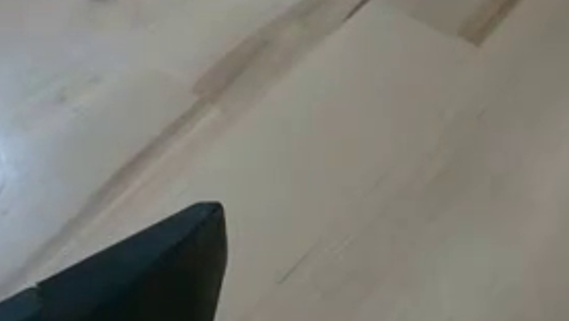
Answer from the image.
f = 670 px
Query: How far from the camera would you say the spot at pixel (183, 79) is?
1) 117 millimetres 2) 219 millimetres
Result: 2
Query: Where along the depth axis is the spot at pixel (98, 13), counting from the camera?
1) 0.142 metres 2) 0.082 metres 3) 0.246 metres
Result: 3
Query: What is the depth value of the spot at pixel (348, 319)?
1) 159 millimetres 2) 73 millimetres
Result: 1
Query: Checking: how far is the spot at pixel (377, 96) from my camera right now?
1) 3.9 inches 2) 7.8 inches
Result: 2
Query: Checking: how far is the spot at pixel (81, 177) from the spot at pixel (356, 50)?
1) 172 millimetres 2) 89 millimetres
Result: 2
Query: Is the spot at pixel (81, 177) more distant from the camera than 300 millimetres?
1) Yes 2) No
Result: 2
